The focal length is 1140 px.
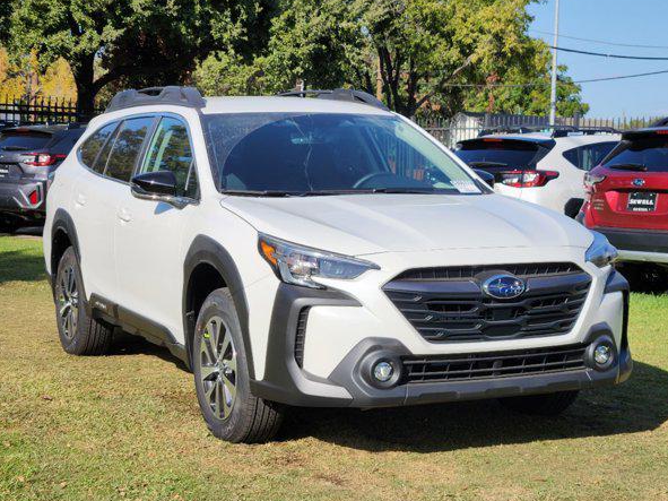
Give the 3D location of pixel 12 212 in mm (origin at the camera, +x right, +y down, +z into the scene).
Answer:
(-5055, -605, 17988)

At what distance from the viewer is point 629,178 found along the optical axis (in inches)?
427

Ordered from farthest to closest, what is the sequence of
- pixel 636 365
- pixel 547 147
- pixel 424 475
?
pixel 547 147, pixel 636 365, pixel 424 475

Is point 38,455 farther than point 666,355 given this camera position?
No

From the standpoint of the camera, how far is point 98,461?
525 cm

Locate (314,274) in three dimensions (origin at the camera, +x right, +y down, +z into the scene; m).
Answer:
(-0.08, 0.10, 5.04)

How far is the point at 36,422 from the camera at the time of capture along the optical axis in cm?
601

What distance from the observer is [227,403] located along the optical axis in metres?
5.62

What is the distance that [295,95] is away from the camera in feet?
25.1

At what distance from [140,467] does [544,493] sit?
1.80 metres

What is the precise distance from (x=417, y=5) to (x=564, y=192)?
35.5 meters

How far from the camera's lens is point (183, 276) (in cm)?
601

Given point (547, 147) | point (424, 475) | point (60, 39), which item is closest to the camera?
point (424, 475)

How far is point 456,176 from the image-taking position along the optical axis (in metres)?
6.69

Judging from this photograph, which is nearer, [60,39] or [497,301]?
[497,301]

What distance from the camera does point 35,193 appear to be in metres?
17.6

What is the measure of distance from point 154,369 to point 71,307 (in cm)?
92

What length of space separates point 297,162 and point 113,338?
2.48m

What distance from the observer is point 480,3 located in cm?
5006

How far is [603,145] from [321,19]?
21508 mm

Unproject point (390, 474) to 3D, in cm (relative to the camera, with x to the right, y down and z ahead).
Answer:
(25, 101, 514)

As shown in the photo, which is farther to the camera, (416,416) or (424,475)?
(416,416)

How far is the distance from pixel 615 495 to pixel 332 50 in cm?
3295
